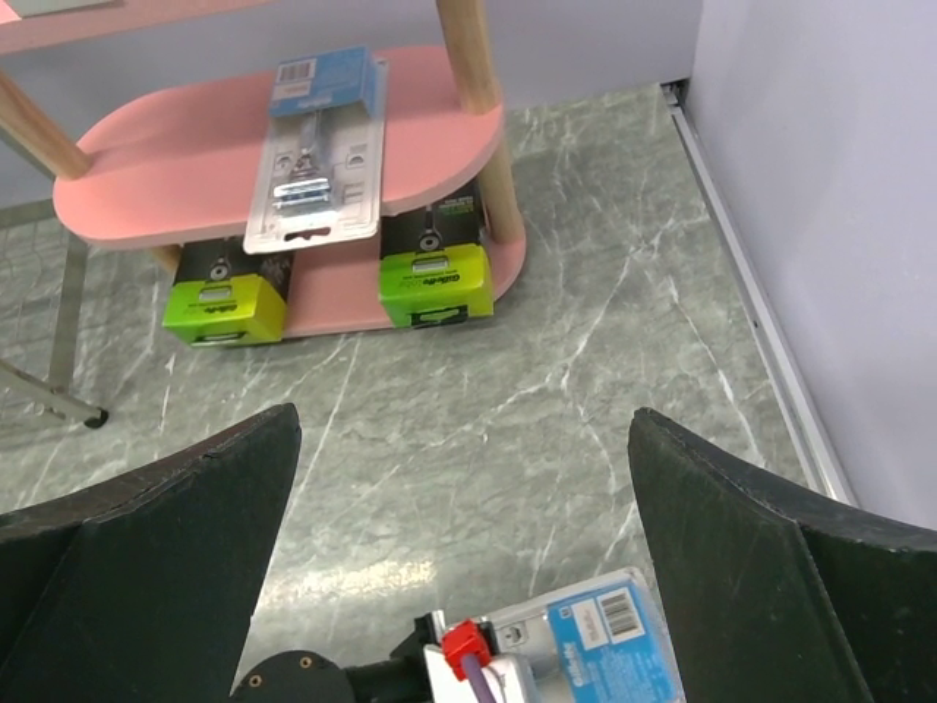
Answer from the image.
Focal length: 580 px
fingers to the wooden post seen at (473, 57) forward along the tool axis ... 336 millimetres
